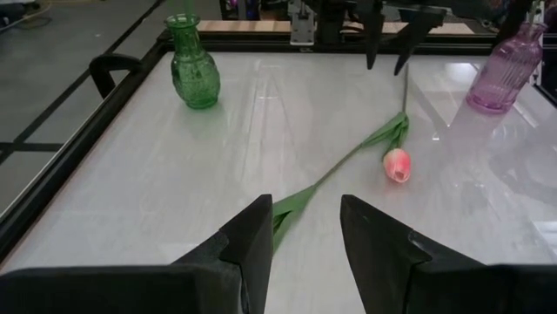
Measured in 3D, the distance from the purple vase located at <515, 58> to the pink tulip located at <397, 157> is 248 mm.
In real life, the pink tulip is about 42 mm long.
In camera coordinates, the green vase located at <196, 77> has a depth of 428 mm.
The pink tulip has a width of 30 mm.
Looking at the purple vase located at <515, 58> and the pink tulip, the camera sits closer to the pink tulip.
